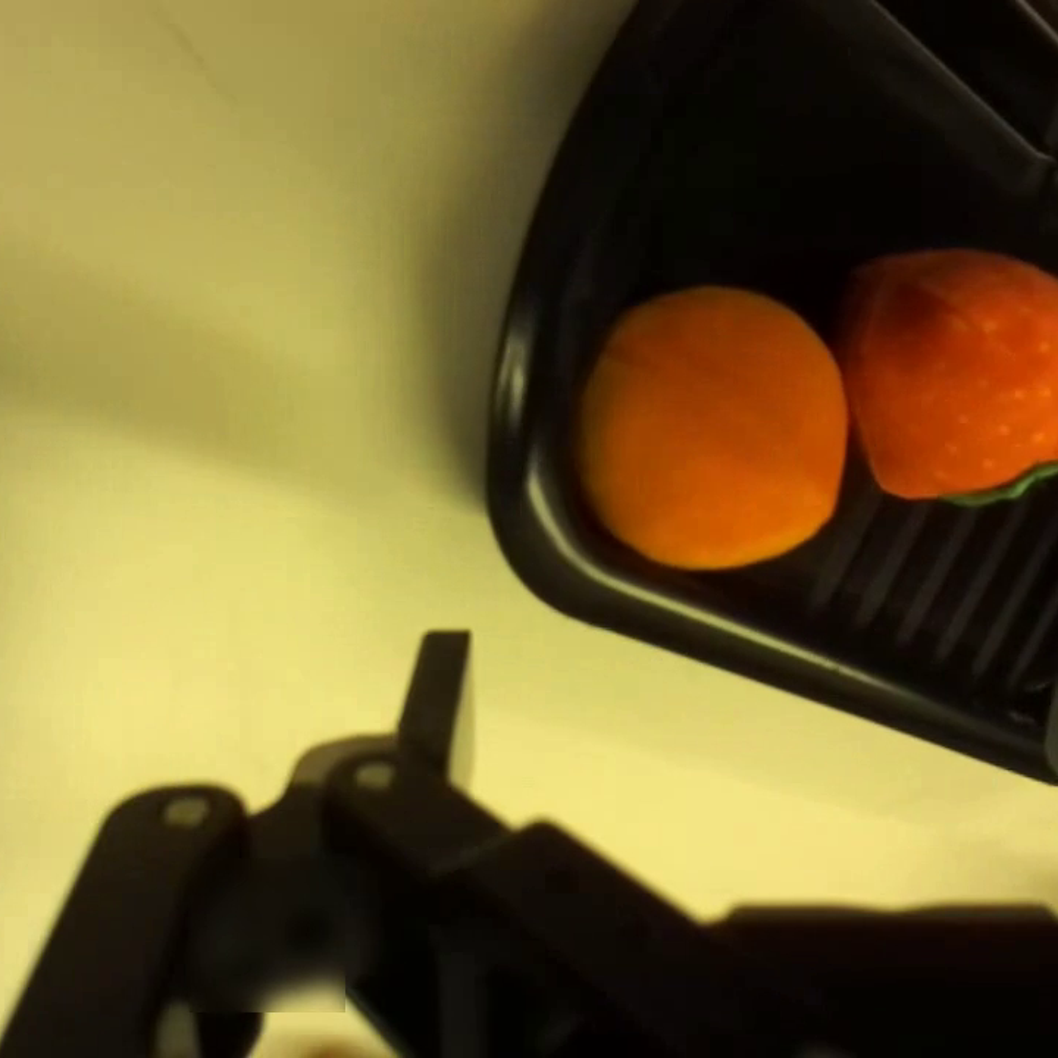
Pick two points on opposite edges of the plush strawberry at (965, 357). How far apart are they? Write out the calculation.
Physical size ≈ 5.1 cm
Opposite edges: (949, 248), (986, 493)
Size in pixels = √((986 − 949)² + (493 − 248)²) = 248 px
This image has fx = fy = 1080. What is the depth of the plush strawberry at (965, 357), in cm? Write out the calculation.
Depth = focal length × physical size ÷ size in pixels = 1080 × 5.1 ÷ 248 = 22.2 cm
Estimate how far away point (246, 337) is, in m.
0.190
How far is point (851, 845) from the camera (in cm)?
30.9
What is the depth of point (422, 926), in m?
0.100
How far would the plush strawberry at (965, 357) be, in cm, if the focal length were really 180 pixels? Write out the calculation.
Depth = focal length × physical size ÷ size in pixels = 180 × 5.1 ÷ 248 = 3.7 cm
